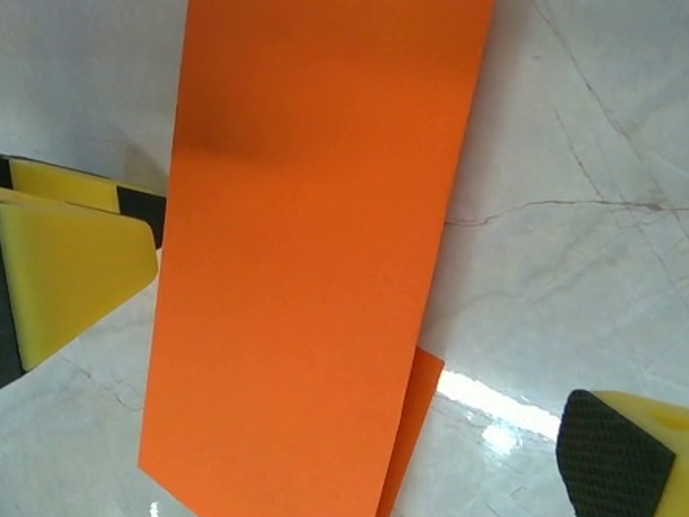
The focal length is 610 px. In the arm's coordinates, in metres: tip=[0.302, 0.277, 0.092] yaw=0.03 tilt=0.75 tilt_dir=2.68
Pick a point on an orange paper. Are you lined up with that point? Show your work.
Orange paper: pixel (330, 66)
Spot straight below the gripper: (475, 297)
Offset right in the image ≈ -0.035 m
Offset up in the image ≈ 0.059 m
Image right, in the arm's axes = (cos(yaw), sin(yaw)) = (cos(0.03), sin(0.03)) = (1.000, 0.030)
Image up, in the arm's axes = (-sin(yaw), cos(yaw)) = (-0.030, 1.000)
Move = offset right * image right + offset up * image up = -0.035 * (1.000, 0.030) + 0.059 * (-0.030, 1.000) = (-0.037, 0.058) m
Target = tip + move = (0.302, 0.277) + (-0.037, 0.058) = (0.265, 0.335) m
Distance to move = sqrt((-0.037)^2 + 0.058^2) = 0.069 m
Lined up (within 0.02 m)? 0.069 >= 0.02, so no
